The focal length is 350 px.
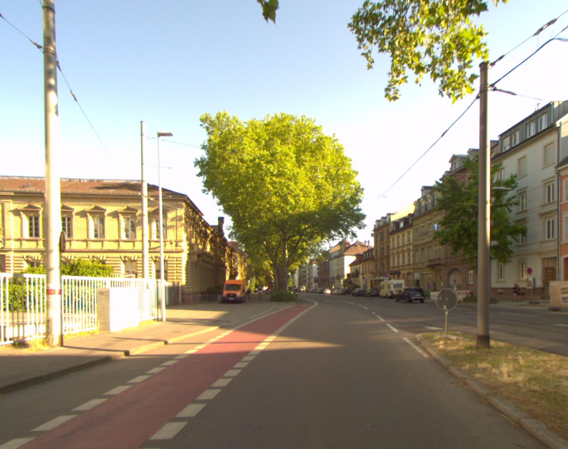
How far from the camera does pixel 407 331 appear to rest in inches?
482

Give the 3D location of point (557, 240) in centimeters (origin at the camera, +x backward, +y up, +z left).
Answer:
(-2811, -124, -2354)

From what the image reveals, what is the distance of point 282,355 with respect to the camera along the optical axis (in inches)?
330

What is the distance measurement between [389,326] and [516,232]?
21.9m

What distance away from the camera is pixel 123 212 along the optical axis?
3472cm

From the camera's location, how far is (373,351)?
8471 mm

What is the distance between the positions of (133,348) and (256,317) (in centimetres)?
1076

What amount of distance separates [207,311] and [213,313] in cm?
187

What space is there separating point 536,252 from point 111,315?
3452 centimetres

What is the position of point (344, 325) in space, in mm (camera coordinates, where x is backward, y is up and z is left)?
(-14925, -4500, -2728)

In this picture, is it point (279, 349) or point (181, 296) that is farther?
point (181, 296)

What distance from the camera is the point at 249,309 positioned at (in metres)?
26.7

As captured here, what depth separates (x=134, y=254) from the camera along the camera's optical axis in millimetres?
34183

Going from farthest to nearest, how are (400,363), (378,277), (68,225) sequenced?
(378,277), (68,225), (400,363)

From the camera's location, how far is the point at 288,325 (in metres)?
15.1

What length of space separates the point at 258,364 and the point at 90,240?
31772mm

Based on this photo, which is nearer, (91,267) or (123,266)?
(91,267)

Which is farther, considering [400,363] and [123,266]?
[123,266]

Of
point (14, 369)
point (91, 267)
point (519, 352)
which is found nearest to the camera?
point (14, 369)

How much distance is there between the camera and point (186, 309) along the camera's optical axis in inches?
1020

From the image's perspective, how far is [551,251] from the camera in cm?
2845

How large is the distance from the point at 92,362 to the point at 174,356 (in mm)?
1860

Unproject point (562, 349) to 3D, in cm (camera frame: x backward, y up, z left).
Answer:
(-824, -329, -750)
